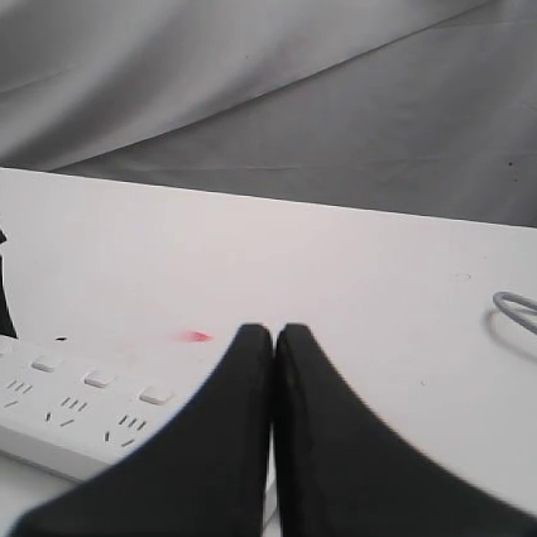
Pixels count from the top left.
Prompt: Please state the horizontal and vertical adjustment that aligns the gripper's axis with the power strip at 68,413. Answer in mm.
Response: Left 113 mm / down 156 mm.

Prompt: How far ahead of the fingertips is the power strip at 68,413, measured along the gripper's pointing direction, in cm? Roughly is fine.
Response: Approx. 20 cm.

